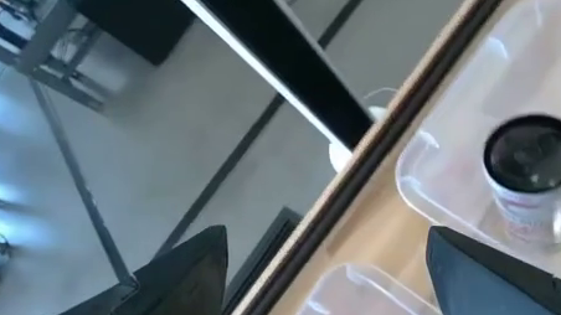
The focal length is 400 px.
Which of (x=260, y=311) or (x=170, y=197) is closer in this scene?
(x=260, y=311)

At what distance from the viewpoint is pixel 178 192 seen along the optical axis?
2013 millimetres

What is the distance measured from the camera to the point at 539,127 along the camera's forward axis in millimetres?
246

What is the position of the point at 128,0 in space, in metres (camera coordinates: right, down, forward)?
(-0.856, -0.884, 2.318)

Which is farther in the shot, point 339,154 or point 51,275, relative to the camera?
point 51,275

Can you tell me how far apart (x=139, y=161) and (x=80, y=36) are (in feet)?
3.81

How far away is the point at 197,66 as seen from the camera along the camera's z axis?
236.1 cm

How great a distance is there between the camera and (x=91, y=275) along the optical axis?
2.14m

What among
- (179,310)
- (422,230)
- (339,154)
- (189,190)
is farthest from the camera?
(189,190)

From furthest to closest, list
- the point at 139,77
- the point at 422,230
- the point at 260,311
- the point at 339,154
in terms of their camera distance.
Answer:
the point at 139,77 > the point at 339,154 > the point at 260,311 > the point at 422,230

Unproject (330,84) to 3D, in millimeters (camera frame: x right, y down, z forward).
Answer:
(143, -205, 1145)

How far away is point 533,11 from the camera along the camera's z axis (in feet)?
0.97

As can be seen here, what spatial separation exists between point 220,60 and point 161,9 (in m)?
0.54

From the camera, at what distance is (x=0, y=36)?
2.57 m

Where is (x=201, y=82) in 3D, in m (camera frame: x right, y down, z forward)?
(-0.439, -0.418, 2.282)

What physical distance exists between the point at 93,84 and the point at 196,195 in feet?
5.34

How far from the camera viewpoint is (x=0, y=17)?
255.1 cm

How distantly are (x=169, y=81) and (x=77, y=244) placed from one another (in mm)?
1100

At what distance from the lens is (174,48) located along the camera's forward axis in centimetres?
260.0

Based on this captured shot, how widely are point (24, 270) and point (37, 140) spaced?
1.11 meters

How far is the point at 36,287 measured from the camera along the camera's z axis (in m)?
2.40

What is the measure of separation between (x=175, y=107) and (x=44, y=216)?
1236 millimetres

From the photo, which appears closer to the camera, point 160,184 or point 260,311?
point 260,311
